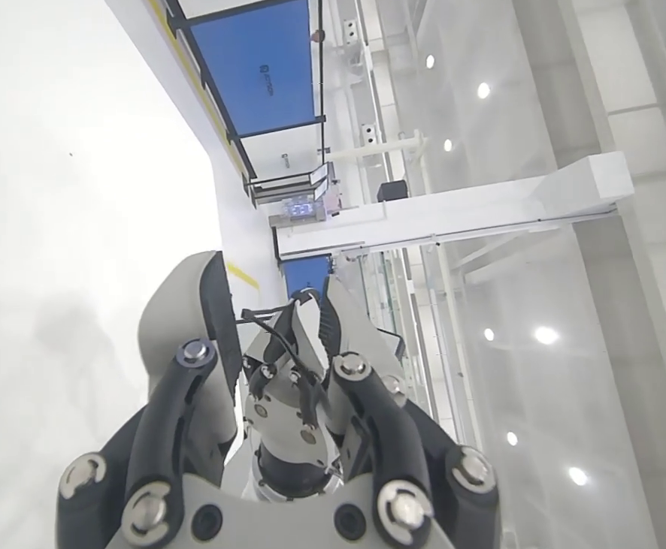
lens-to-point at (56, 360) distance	0.2 meters
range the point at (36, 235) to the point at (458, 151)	4.8 meters
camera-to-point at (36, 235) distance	0.2 meters
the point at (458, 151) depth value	4.4 meters
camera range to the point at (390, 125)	5.1 meters
